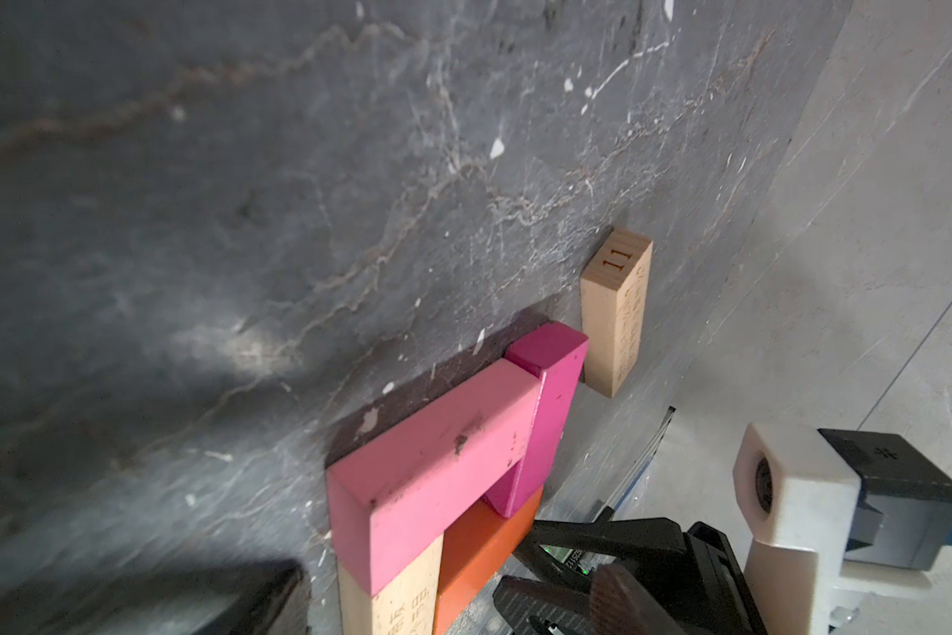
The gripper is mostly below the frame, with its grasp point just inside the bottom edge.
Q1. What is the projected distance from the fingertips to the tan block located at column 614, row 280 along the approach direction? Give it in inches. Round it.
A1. 3 in.

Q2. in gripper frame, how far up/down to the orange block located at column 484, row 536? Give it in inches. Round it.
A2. Down 1 in.

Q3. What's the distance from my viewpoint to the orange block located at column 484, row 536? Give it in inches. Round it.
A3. 6 in.

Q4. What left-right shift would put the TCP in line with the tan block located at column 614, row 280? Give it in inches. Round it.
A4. Right 2 in.

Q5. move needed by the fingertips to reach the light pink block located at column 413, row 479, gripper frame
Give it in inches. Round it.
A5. Left 0 in / up 1 in / forward 0 in.

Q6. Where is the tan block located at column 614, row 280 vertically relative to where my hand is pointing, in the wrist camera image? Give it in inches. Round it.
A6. Up 2 in.

